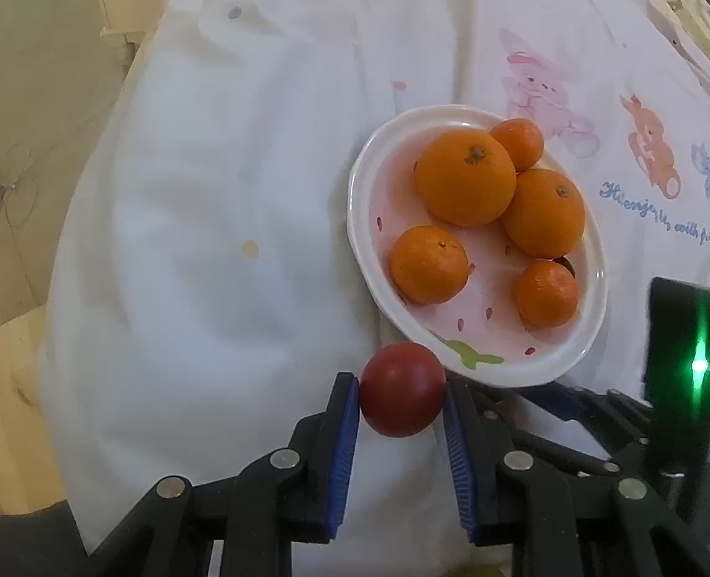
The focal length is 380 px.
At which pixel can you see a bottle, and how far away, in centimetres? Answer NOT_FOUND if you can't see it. NOT_FOUND
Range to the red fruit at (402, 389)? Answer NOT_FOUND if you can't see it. 11.5 cm
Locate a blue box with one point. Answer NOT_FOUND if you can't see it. NOT_FOUND
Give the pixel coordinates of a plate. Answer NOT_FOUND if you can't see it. (362, 217)
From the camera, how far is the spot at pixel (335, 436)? 8.9 cm
